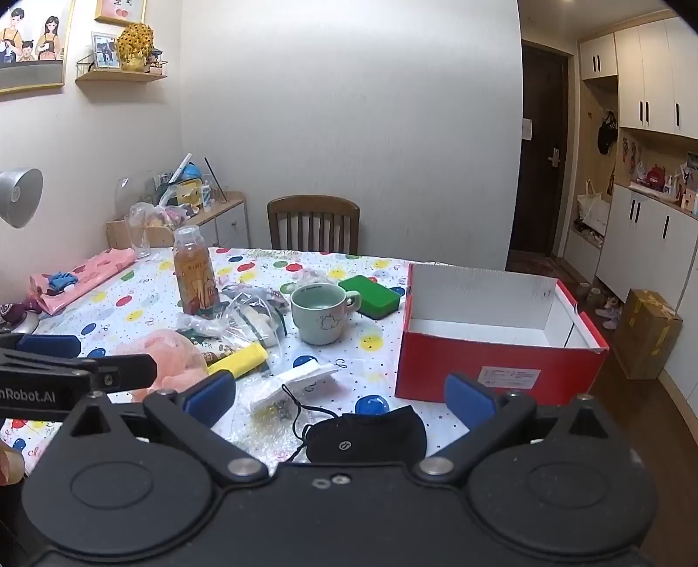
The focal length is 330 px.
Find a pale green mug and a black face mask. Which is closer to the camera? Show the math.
Pale green mug: pixel (316, 312), depth ~ 45.9 cm
Black face mask: pixel (393, 435), depth ~ 32.8 cm
Compare the depths: 32.8 < 45.9
Closer: black face mask
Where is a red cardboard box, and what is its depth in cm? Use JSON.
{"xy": [505, 329], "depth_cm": 51.9}
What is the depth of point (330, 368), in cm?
40.9
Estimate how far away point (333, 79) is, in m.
1.146
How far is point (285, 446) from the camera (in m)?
0.333
